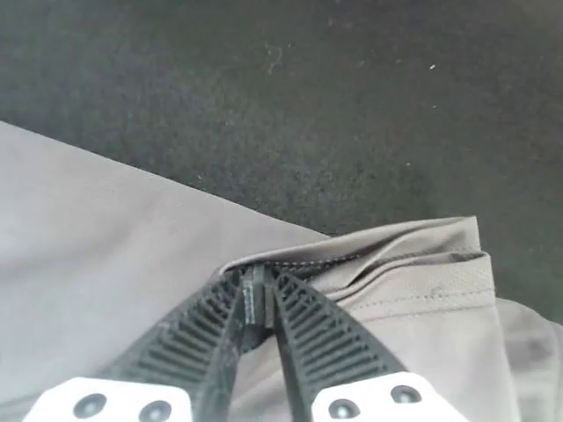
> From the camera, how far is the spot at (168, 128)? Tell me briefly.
It's roughly 18.6 centimeters from the lens.
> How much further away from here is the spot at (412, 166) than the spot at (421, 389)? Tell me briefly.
by 11.8 centimeters
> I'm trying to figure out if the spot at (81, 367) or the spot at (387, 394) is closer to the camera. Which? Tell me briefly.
The nearer one is the spot at (387, 394).
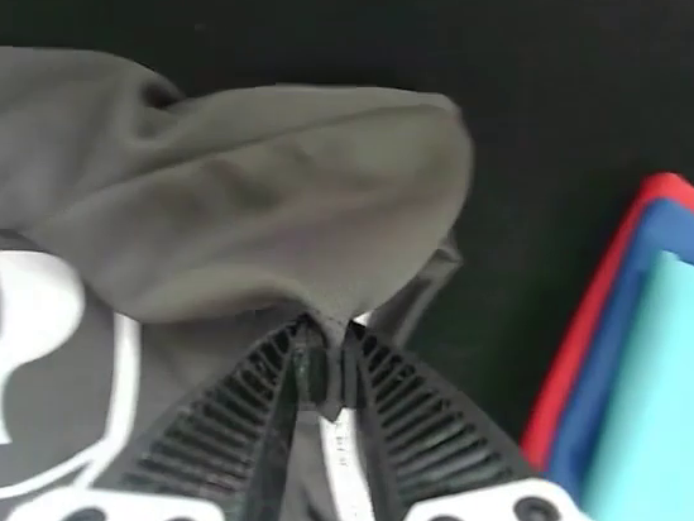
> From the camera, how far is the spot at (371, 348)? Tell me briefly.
It's roughly 12.4 centimeters from the lens.
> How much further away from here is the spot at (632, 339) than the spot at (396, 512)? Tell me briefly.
by 8.1 centimeters
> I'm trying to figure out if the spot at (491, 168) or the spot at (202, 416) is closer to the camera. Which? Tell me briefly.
The nearer one is the spot at (202, 416).
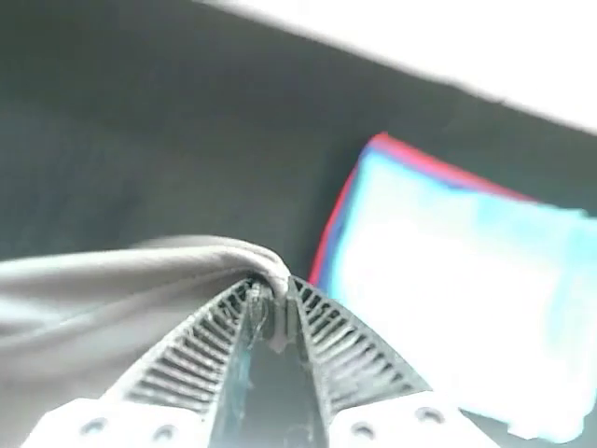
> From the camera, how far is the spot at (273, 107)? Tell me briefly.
It's roughly 35.4 centimeters from the lens.
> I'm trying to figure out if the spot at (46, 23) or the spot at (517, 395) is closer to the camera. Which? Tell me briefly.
The nearer one is the spot at (517, 395).
